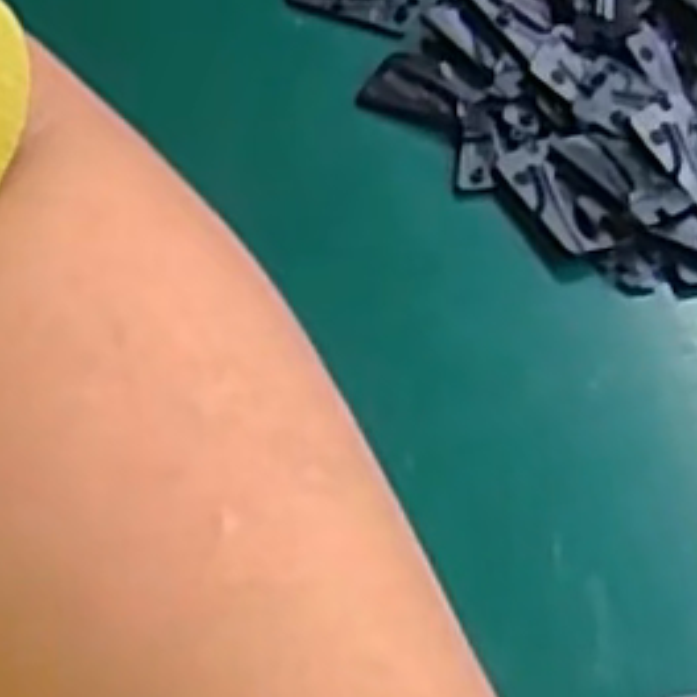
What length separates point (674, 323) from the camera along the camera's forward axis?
0.334 meters

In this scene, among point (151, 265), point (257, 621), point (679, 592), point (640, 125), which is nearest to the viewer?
point (257, 621)

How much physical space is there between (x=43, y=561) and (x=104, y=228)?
0.055m

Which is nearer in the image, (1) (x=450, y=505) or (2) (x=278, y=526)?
(2) (x=278, y=526)

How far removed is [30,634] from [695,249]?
0.176 m

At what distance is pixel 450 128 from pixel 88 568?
0.169 meters

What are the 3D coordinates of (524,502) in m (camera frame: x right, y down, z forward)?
(0.037, 0.032, 0.314)

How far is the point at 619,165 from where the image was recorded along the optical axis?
13.51 inches

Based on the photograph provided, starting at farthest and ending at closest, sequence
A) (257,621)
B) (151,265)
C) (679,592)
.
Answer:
(679,592)
(151,265)
(257,621)

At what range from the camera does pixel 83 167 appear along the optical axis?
0.257m

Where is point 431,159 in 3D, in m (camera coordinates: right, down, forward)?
(0.020, -0.045, 0.356)

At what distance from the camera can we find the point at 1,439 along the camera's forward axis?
9.07 inches

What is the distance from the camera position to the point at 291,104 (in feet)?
1.204

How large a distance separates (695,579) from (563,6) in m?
0.141

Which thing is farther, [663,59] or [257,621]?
[663,59]

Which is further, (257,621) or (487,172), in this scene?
(487,172)

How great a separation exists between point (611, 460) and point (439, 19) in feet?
0.398

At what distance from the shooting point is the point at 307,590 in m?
0.225

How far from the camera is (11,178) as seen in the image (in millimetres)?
250

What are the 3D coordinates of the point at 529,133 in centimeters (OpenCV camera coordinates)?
(4.3, -5.1, 35.4)

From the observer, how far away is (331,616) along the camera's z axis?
223mm

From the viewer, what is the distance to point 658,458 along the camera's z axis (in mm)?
319

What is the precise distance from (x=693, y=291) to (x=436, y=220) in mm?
61
